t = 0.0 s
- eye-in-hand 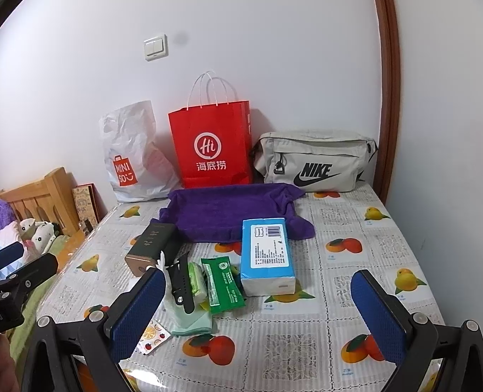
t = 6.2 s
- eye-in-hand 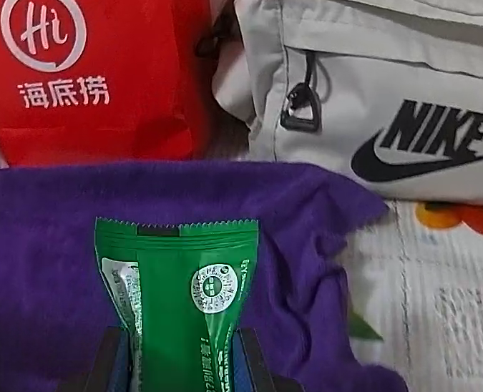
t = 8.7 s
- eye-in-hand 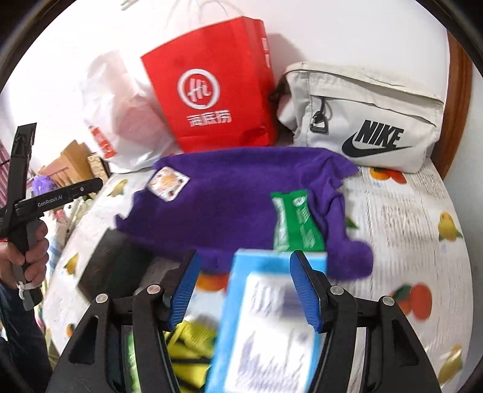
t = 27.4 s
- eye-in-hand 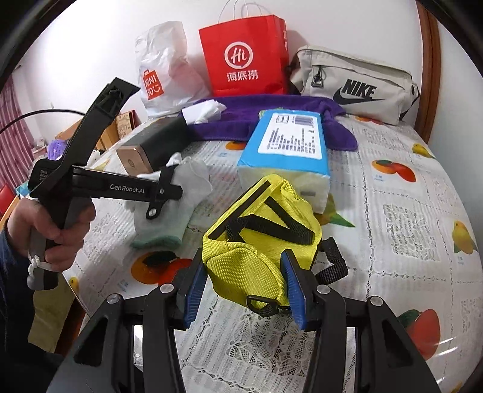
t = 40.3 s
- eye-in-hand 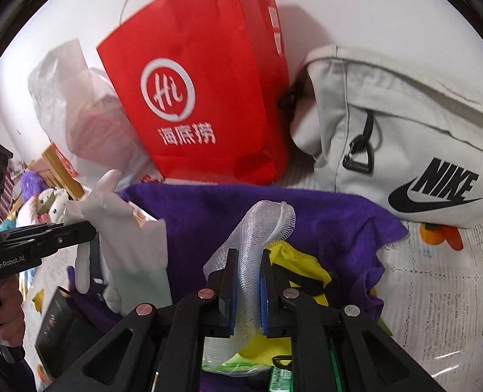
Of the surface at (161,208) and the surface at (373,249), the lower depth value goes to the surface at (373,249).
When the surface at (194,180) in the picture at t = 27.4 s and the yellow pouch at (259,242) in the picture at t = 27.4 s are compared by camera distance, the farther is the surface at (194,180) in the picture at t = 27.4 s.
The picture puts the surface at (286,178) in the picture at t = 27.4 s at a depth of 16.7 cm.
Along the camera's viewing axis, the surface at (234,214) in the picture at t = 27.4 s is 12.5 cm out.
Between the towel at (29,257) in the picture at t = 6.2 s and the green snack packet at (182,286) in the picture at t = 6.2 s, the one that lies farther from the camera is the towel.
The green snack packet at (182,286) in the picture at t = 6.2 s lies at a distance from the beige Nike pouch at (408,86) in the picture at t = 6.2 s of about 25.9 cm.
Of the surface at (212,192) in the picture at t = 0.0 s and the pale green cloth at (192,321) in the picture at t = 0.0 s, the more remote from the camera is the surface at (212,192) in the picture at t = 0.0 s.
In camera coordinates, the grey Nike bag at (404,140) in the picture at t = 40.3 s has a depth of 13.2 cm.
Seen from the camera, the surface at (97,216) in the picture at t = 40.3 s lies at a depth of 14.1 cm.
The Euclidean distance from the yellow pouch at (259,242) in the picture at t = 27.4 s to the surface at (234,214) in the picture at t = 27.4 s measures 2.5 cm.
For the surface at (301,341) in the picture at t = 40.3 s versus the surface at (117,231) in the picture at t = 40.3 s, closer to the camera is the surface at (301,341) in the picture at t = 40.3 s.
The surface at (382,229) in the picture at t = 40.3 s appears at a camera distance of 15.9 cm.
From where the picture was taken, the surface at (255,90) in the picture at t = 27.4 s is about 45.8 cm away.
